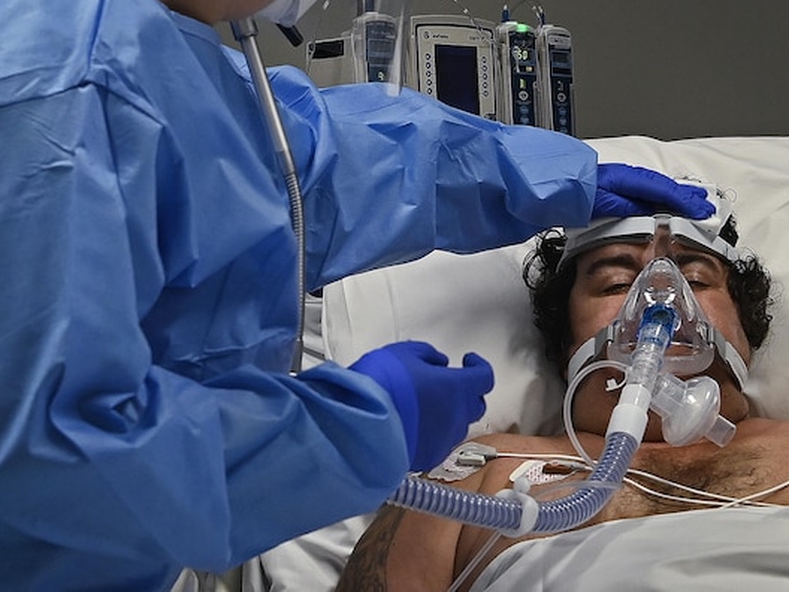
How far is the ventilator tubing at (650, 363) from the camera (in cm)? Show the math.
Edge pixels: (397, 508), (673, 260)
Physical size ≈ 39.9 cm
Size in the image = √((673 - 397)² + (508 - 260)²) = 371 px
Focal length ≈ 1380 px
Distance = focal length × physical size / size in the image = 1380 × 39.9 / 371 = 148.4 cm
